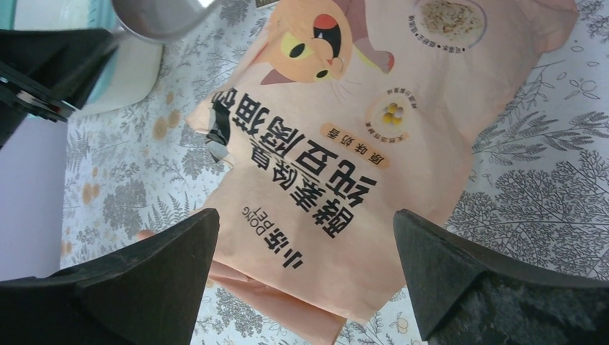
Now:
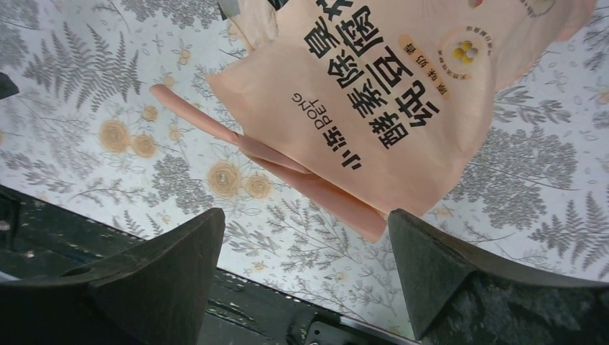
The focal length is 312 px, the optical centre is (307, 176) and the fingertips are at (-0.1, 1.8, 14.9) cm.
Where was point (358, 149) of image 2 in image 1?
[299, 246]
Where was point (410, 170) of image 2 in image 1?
[360, 256]
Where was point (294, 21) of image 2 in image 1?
[240, 148]
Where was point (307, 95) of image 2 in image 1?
[253, 206]
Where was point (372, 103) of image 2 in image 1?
[314, 195]
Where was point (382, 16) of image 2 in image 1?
[297, 118]
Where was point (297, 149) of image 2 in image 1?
[240, 259]
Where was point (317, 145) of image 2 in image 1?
[258, 251]
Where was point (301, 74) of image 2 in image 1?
[250, 188]
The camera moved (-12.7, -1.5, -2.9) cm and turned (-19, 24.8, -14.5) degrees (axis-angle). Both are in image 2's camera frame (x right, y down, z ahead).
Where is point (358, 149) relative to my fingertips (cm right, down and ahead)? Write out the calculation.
Same point in image 1: (299, 246)
Lens distortion: small
With the camera's turn undone = (299, 246) rotated by (19, -24.8, 14.5) degrees = (149, 119)
Disparity in x = 149 - 358 = -209 px
Pixels from centre = 149 - 307 = -158 px
Depth = (focal length × move right - pixels from centre × move ahead) / disparity = (312 × (-12.7) - (-158) × (-2.9)) / (-209) = (-3962.4 - 458.2) / (-209) = -4420.6 / (-209) = 21.2 cm
Right of the camera = (x - centre x) × depth / focal length = (358 - 307) × 21.2 / 312 = 3.5 cm
Down from the camera = (y - centre y) × depth / focal length = (149 - 176) × 21.2 / 312 = -1.8 cm
From the fingertips = (right, down, depth) - fingertips = (3.5, -1.8, 21.2) - (-0.1, 1.8, 14.9) = (3.6, -3.6, 6.3) cm
Would the fingertips close on that exact spot? no
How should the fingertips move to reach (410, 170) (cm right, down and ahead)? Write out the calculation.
Same point in image 1: (360, 256)
Lens distortion: small
With the camera's turn undone = (360, 256) rotated by (19, -24.8, 14.5) degrees = (214, 144)
Disparity in x = 214 - 410 = -196 px
Pixels from centre = 214 - 307 = -93 px
Depth = (focal length × move right - pixels from centre × move ahead) / disparity = (312 × (-12.7) - (-93) × (-2.9)) / (-196) = (-3962.4 - 269.7) / (-196) = -4232.1 / (-196) = 21.6 cm
Right of the camera = (x - centre x) × depth / focal length = (410 - 307) × 21.6 / 312 = 7.1 cm
Down from the camera = (y - centre y) × depth / focal length = (170 - 176) × 21.6 / 312 = -0.4 cm
From the fingertips = (right, down, depth) - fingertips = (7.1, -0.4, 21.6) - (-0.1, 1.8, 14.9) = (7.2, -2.2, 6.7) cm
Would the fingertips close on that exact spot? no
